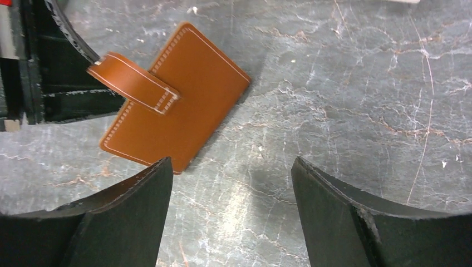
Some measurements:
**how much further does the gripper need to advance to be level with the brown leather seen at (193,82)
Roughly is fine. Tell me briefly.**
Approx. 55 millimetres.

**Exercise: find the lateral displacement from the fingertips to the brown leather seen at (193,82). Roughly is fine. Tell me briefly.**
Probably 27 millimetres left.

